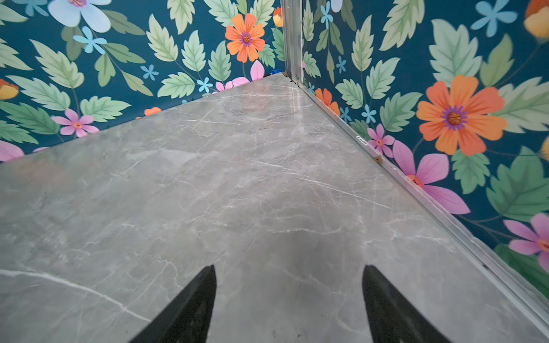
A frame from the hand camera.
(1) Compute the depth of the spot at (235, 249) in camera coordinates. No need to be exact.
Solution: It's 21 centimeters away.
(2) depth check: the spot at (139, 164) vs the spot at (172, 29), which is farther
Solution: That's the spot at (172, 29).
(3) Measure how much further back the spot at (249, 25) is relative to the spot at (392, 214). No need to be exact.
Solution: by 19 centimeters
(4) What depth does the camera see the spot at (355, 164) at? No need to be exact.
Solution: Looks like 27 centimeters.
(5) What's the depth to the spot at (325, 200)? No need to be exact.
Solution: I'd say 24 centimeters.
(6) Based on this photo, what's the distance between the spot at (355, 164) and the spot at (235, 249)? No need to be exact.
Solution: About 19 centimeters apart.
